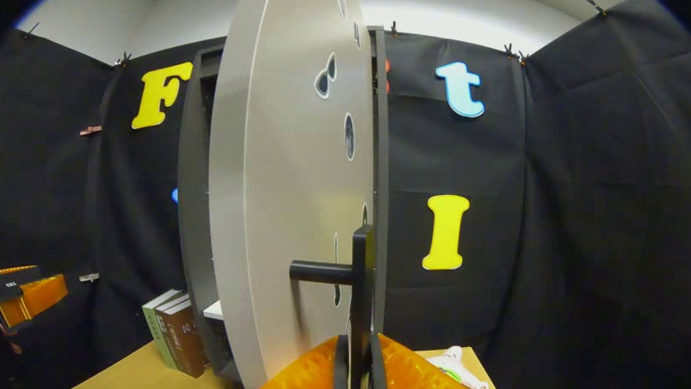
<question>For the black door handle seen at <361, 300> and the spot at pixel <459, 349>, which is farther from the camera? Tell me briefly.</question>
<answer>The spot at pixel <459, 349>.</answer>
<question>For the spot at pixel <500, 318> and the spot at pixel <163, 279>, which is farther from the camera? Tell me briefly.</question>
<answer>The spot at pixel <500, 318>.</answer>
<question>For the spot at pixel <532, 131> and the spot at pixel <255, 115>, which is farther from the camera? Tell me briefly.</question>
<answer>The spot at pixel <532, 131>.</answer>
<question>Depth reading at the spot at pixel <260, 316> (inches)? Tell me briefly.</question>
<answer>About 3.8 in.</answer>
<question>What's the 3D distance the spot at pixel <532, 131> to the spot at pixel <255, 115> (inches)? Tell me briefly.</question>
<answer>Roughly 45.6 in.</answer>
